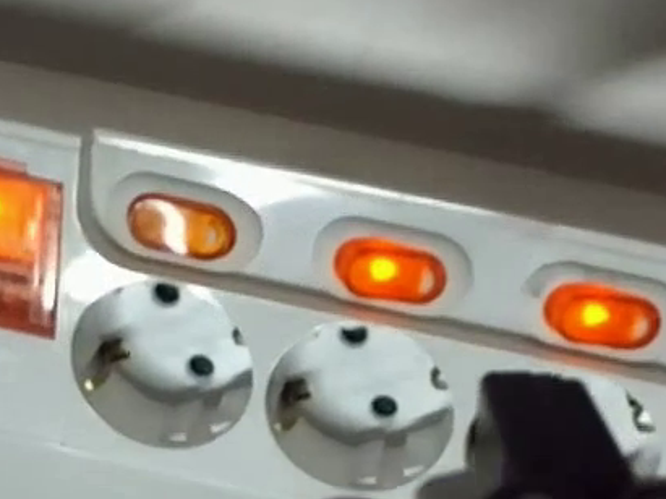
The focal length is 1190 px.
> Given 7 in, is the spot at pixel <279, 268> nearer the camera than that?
No.
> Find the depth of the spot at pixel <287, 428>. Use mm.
250 mm.
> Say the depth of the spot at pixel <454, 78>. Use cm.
25.4 cm.
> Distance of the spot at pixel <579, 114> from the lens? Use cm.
25.3 cm.
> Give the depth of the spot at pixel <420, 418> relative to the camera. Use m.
0.257 m.
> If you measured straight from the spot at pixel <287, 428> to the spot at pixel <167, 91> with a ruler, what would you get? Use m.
0.079 m.
